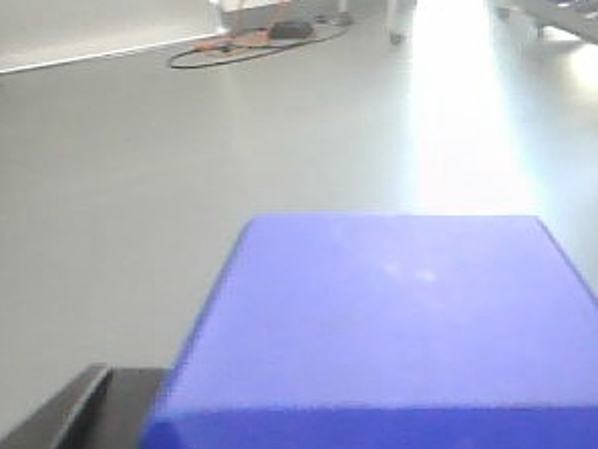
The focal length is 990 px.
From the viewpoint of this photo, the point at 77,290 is 2.339 metres away.
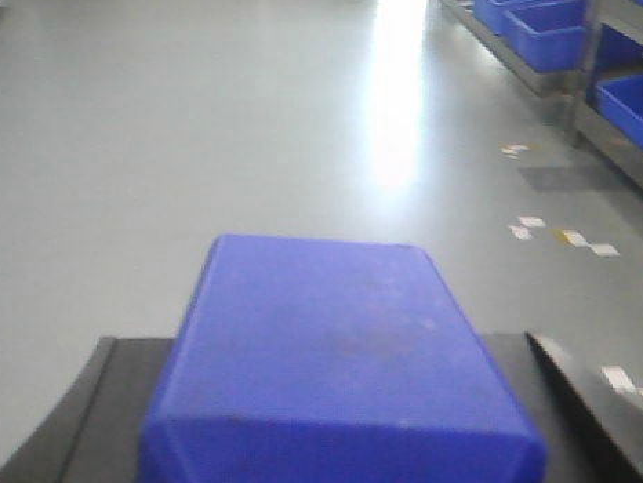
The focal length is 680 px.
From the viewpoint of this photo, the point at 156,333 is 1.588 metres away.
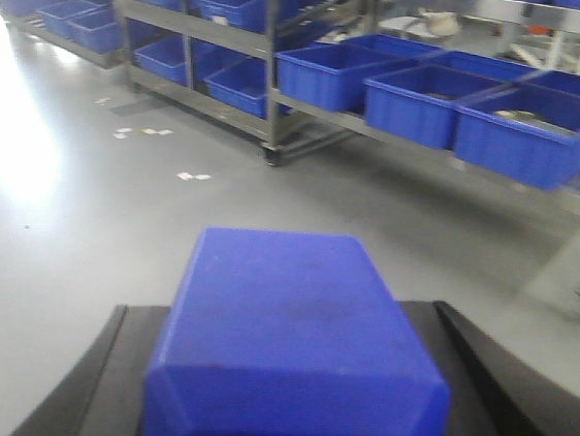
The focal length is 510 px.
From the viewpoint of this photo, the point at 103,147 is 2.502 metres away.
